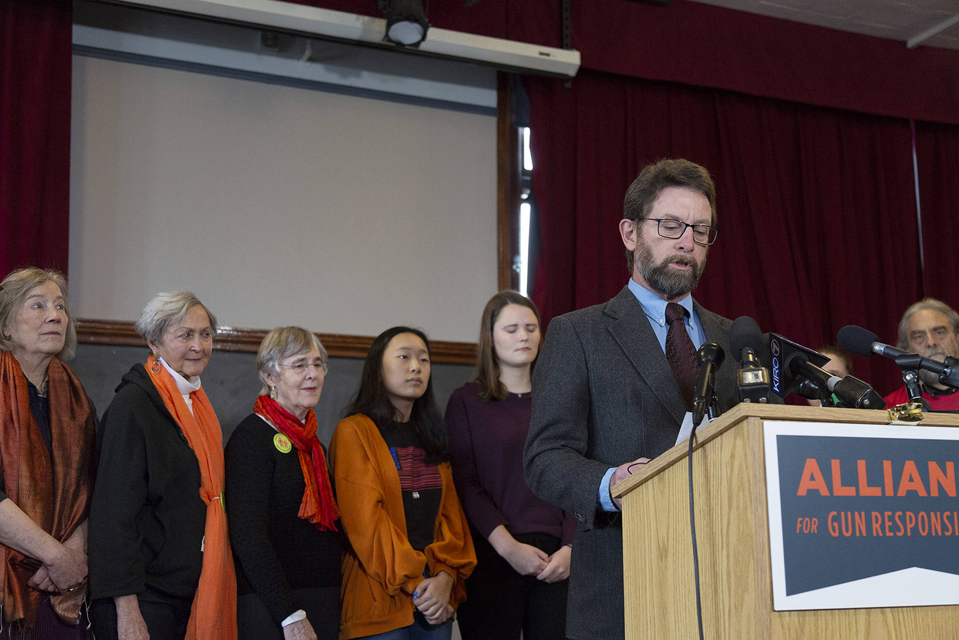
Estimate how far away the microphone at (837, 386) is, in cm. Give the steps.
Edges: (789, 368), (884, 406)
Real size across the view ≈ 16.6 cm
Apparent size = sqrt((884 - 789)^2 + (406 - 368)^2) = 102 px
Focal length ≈ 850 px
Distance = focal length * real size / apparent size = 850 * 16.6 / 102 = 138.3 cm
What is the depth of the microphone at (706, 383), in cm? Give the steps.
Edges: (705, 342), (700, 423)
Real size across the view ≈ 12.5 cm
Apparent size = sqrt((705 - 700)^2 + (423 - 342)^2) = 81 px
Distance = focal length * real size / apparent size = 850 * 12.5 / 81 = 131.2 cm
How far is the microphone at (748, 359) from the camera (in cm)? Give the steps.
Edges: (742, 316), (756, 402)
Real size across the view ≈ 13.3 cm
Apparent size = sqrt((756 - 742)^2 + (402 - 316)^2) = 87 px
Distance = focal length * real size / apparent size = 850 * 13.3 / 87 = 129.9 cm
